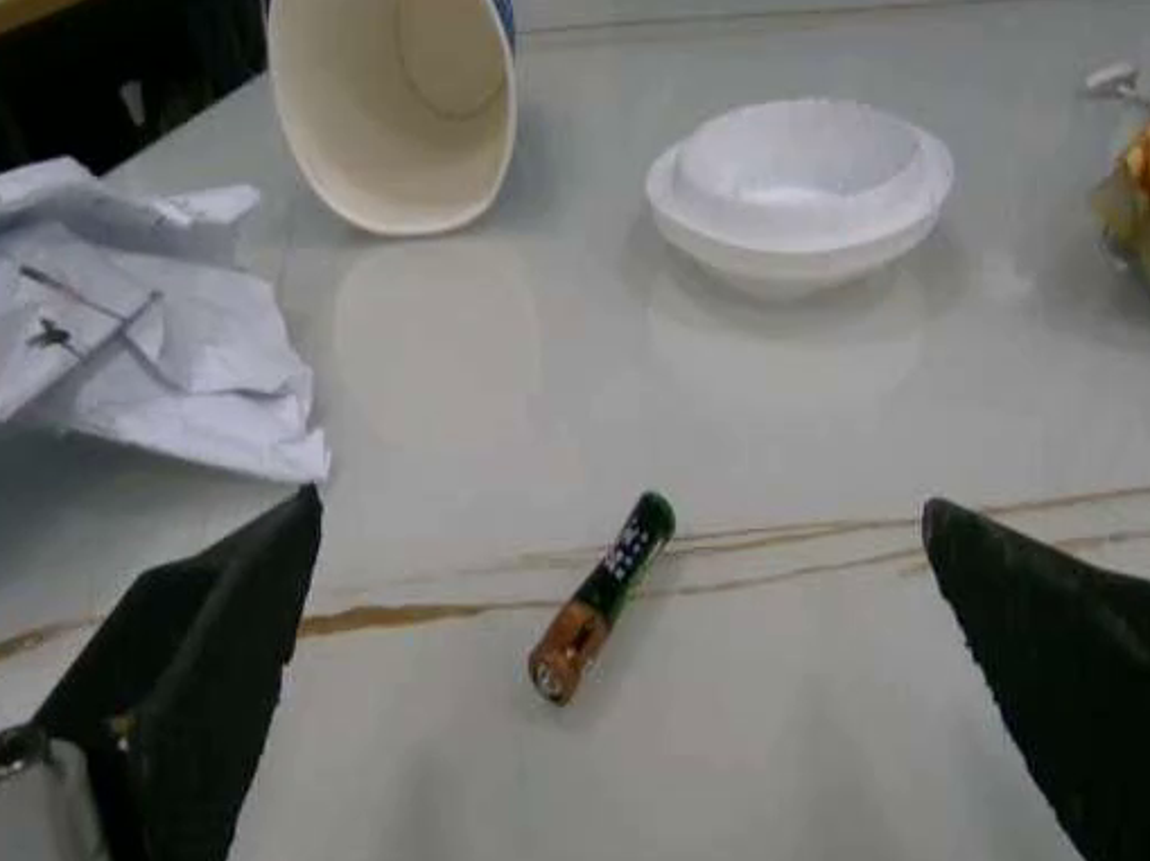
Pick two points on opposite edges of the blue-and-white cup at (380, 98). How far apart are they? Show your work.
Actual span ≈ 9.0 cm
Opposite edges: (274, 98), (516, 98)
Span in pixels = 516 - 274 = 242 px
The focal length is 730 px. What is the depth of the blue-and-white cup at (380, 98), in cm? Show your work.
Depth = focal length * actual span / span in pixels = 730 * 9.0 / 242 = 27.1 cm
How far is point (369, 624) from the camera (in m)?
0.164
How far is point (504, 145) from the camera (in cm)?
26.8
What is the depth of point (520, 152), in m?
0.331
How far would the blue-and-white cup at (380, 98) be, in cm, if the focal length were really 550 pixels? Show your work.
Depth = focal length * actual span / span in pixels = 550 * 9.0 / 242 = 20.5 cm
